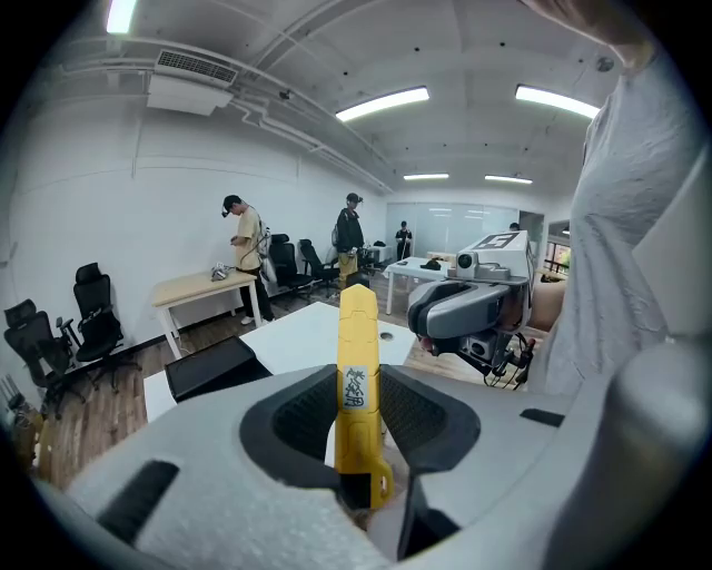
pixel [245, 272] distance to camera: 1.85 m
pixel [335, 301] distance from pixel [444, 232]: 4.50 m
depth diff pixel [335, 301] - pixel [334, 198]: -0.86 m
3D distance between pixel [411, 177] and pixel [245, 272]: 4.78 m
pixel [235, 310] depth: 2.45 m
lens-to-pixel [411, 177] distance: 4.24 m
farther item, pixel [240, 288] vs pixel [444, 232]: pixel [444, 232]
